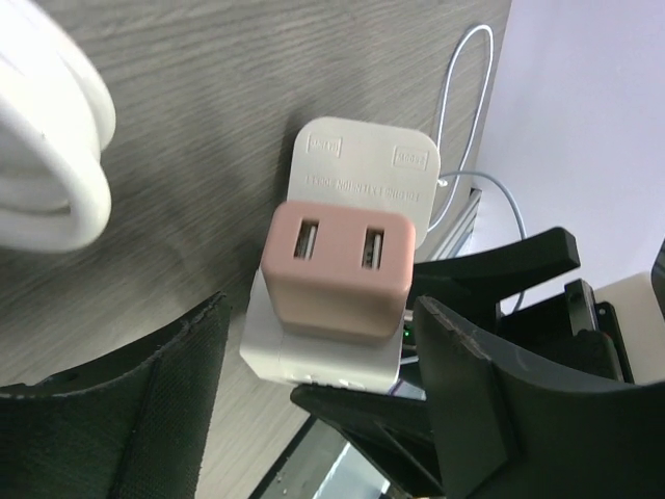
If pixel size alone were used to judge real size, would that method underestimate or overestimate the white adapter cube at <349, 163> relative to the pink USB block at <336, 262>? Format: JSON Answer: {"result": "underestimate"}
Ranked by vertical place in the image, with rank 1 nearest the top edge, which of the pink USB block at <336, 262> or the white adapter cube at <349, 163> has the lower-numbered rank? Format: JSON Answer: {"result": "the white adapter cube"}
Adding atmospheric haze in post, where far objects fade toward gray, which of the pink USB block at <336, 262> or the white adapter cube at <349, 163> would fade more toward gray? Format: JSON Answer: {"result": "the white adapter cube"}
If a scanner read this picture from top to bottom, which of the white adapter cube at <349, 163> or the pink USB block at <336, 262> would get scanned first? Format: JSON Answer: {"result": "the white adapter cube"}
